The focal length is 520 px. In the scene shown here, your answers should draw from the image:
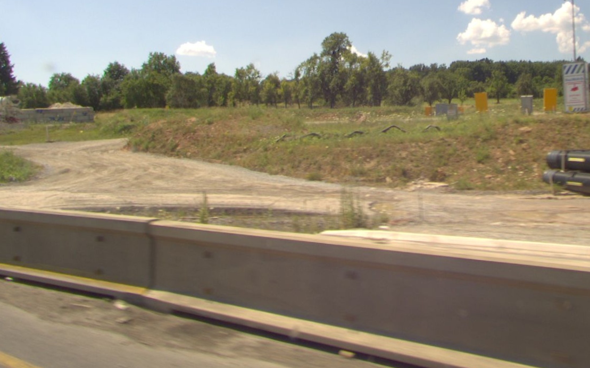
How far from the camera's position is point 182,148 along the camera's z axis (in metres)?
31.5

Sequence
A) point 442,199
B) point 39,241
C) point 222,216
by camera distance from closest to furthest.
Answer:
point 39,241
point 222,216
point 442,199

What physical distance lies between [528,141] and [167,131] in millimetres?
22254

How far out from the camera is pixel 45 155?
3260 cm

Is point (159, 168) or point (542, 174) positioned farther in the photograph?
point (159, 168)

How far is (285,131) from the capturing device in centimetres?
3210

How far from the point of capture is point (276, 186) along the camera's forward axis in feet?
68.8

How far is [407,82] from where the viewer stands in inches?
3040

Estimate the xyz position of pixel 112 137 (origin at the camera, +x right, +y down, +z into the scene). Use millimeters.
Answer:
(-14852, -3818, 45833)

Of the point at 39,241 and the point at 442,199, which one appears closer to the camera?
the point at 39,241

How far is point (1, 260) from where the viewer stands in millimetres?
6849

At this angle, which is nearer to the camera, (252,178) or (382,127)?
(252,178)

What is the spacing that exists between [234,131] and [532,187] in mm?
18847

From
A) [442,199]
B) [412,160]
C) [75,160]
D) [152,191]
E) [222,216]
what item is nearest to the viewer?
[222,216]

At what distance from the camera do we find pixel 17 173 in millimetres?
27500

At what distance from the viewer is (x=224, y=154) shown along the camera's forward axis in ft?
98.8

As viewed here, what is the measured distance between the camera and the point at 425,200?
1731 cm

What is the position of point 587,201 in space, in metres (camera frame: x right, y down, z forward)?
(9.60, 0.59, 16.14)

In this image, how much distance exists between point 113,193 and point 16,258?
13053mm

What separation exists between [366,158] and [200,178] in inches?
295

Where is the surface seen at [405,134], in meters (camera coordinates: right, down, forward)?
(6.21, -2.68, 28.77)

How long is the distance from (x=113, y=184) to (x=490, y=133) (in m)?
16.6

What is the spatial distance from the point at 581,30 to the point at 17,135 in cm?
5142
